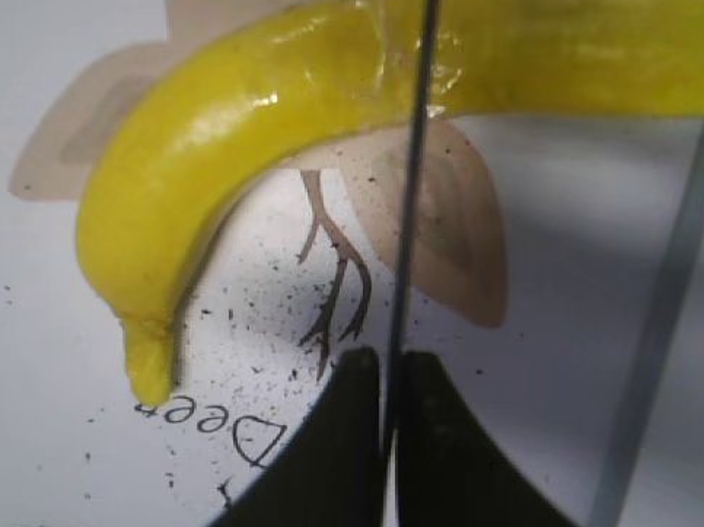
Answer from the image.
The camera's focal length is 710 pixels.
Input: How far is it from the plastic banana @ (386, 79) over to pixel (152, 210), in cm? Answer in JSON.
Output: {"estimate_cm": 6.4}
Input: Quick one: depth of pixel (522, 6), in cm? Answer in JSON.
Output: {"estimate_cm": 15.4}
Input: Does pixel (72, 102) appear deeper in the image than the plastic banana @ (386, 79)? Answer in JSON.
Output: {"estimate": true}
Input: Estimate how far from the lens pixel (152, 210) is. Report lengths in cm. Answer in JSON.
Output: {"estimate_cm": 17.2}
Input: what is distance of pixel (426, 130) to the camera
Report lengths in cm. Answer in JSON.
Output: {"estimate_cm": 19.0}
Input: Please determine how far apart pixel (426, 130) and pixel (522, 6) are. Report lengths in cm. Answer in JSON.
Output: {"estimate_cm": 4.5}
